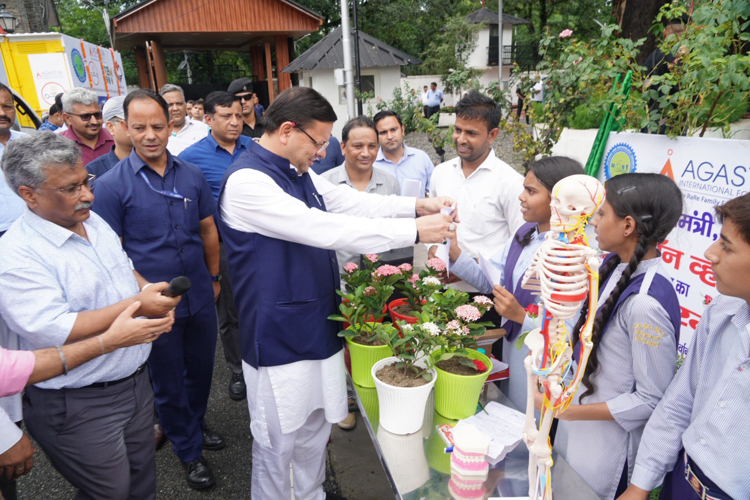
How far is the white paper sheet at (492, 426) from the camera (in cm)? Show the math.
Edge pixels: (525, 417), (486, 459)
Actual span: about 22.0 cm
Apparent span = sqrt((525 - 486)^2 + (459 - 417)^2) = 57 px
Focal length: about 460 px
Distance from the camera = focal length * actual span / apparent span = 460 * 22.0 / 57 = 177.5 cm
